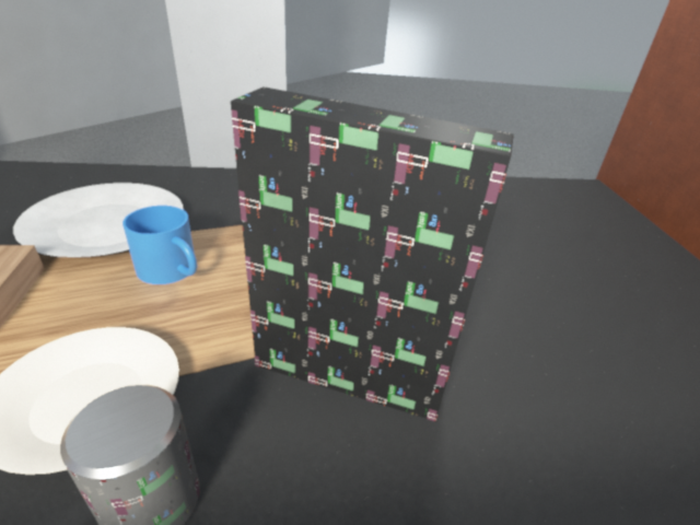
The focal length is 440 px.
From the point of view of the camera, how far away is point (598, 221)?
842 mm

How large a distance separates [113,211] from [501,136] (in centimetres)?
65.8

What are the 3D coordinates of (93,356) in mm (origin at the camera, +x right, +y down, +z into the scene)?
(-274, 101, 495)

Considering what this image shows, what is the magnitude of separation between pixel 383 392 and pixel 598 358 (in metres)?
0.296

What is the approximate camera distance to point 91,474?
0.291m

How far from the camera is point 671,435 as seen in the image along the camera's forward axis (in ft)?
1.479

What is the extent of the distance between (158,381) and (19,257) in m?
0.272

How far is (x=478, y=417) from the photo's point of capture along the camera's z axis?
46.1cm

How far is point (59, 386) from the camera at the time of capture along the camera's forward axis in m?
0.466

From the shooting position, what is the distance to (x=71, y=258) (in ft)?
2.119

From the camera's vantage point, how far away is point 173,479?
329 mm

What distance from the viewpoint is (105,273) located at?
622mm

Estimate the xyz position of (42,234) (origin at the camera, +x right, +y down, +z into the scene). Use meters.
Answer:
(-0.442, -0.041, 0.671)

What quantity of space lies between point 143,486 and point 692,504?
47.6cm

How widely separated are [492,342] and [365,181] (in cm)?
32.6

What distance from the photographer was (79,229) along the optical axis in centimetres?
70.0

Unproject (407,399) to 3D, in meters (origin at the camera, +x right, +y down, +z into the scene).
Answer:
(0.061, 0.141, 0.449)

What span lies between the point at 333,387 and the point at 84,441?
0.234 metres
